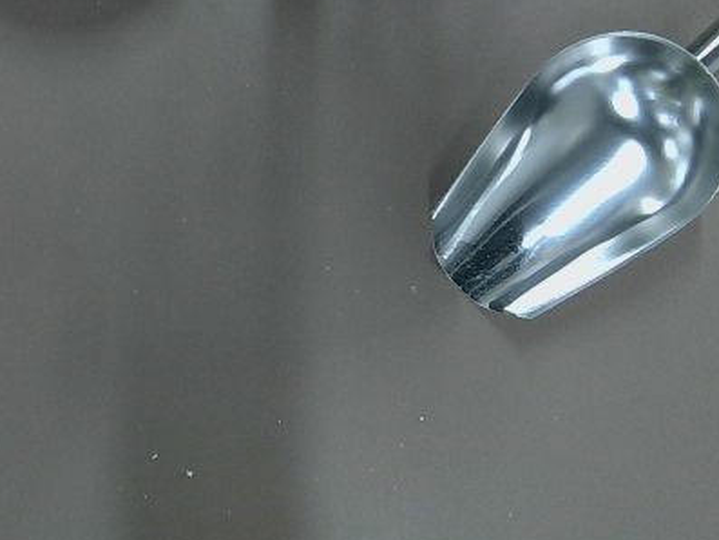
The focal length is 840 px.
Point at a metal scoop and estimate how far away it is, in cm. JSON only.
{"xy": [611, 151], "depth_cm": 39.9}
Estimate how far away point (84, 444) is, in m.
0.42
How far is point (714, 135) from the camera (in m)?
0.38
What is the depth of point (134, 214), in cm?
43.1
